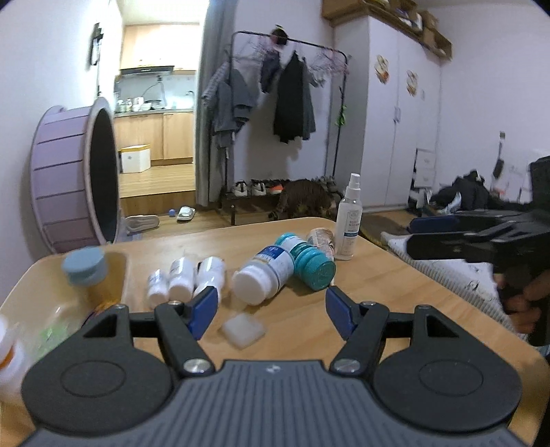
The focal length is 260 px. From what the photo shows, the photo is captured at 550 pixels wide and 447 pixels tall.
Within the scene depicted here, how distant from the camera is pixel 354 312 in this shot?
10.3cm

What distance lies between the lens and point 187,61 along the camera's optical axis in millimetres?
2926

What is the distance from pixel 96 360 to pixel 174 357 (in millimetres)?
24

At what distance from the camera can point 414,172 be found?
7.592 feet

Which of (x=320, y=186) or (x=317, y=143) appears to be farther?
(x=317, y=143)

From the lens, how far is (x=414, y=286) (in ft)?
1.092

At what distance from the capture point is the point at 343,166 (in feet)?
7.222

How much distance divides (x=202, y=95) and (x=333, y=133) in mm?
1245

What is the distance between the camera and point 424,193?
7.676ft

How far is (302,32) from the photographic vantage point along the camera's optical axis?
72.22 inches

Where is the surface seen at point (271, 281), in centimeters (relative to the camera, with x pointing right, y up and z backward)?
(-0.1, -5.6, -28.1)

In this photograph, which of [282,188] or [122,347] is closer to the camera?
[122,347]

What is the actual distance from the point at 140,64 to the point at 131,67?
141 millimetres

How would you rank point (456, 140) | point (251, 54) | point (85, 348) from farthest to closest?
point (456, 140) → point (251, 54) → point (85, 348)

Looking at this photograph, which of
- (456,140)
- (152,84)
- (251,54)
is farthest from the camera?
(152,84)

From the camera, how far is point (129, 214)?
6.228 ft

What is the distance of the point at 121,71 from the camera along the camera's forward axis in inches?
102.59

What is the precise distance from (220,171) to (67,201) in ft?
4.245

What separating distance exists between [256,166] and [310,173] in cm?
55.3

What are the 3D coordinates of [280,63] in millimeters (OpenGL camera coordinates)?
(59, 1202, -1561)

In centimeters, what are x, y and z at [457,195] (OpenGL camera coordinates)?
(97.5, 18.4, -109.0)

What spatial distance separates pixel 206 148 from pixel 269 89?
0.672m

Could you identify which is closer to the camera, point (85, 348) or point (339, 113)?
point (85, 348)
